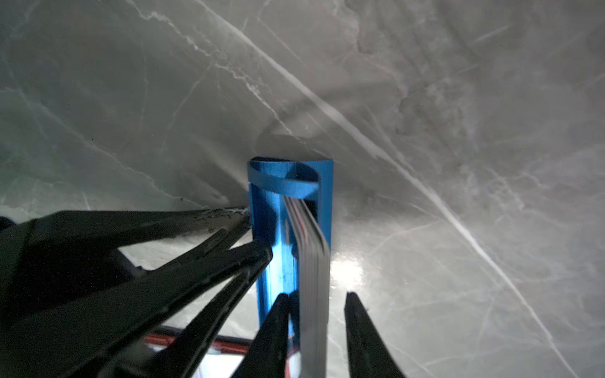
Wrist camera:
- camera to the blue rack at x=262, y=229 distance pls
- About 118 millimetres.
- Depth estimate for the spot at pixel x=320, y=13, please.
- 100 millimetres or so.
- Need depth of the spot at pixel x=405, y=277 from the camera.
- About 128 millimetres.
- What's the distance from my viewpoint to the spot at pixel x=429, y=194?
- Maybe 114 millimetres.
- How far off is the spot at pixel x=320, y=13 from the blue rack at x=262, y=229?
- Looks like 105 millimetres.
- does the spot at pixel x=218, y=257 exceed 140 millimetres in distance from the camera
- No.
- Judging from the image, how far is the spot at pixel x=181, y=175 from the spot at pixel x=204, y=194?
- Roughly 18 millimetres.
